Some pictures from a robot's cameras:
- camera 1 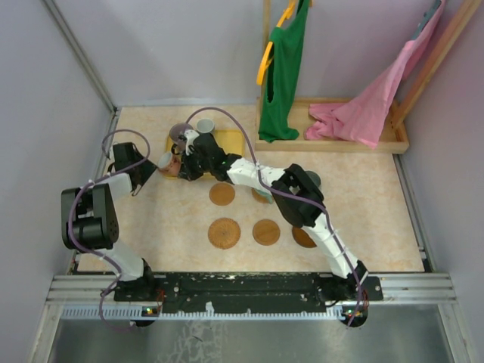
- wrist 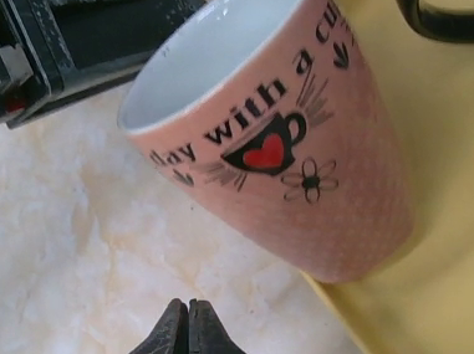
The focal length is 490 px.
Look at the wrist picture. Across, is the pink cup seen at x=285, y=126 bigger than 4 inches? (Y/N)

N

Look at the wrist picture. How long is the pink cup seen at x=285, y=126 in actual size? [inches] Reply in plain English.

Physically, the pink cup seen at x=285, y=126 is about 3.8 inches in length.

